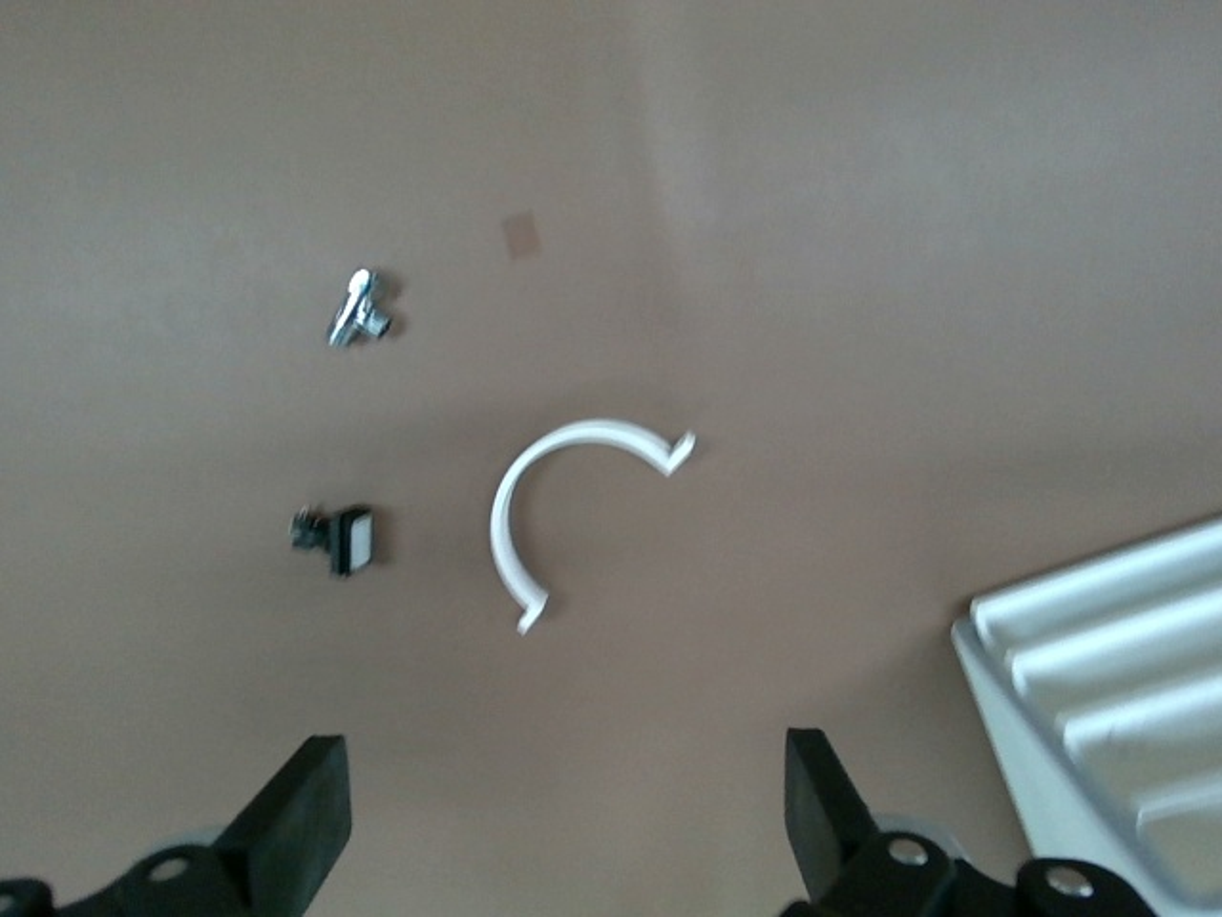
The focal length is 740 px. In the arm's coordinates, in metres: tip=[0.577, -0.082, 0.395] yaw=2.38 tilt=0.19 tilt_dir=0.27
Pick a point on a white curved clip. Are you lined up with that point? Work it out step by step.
White curved clip: pixel (621, 434)
Where the gripper would land: (654, 417)
Error right in the image: about -0.024 m
Error up in the image: about -0.010 m
Image right, in the arm's axes = (cos(yaw), sin(yaw)) = (cos(2.38), sin(2.38)) = (-0.724, 0.690)
Image up, in the arm's axes = (-sin(yaw), cos(yaw)) = (-0.690, -0.724)
Move = error right * image right + error up * image up = -0.024 * (-0.724, 0.690) + (-0.010) * (-0.690, -0.724) = (0.024, -0.009) m
Target = tip + move = (0.577, -0.082) + (0.024, -0.009) = (0.601, -0.091) m
Distance to move = sqrt(0.024^2 + (-0.009)^2) = 0.026 m
Lined up (within 0.02 m)? 0.026 >= 0.02, so no
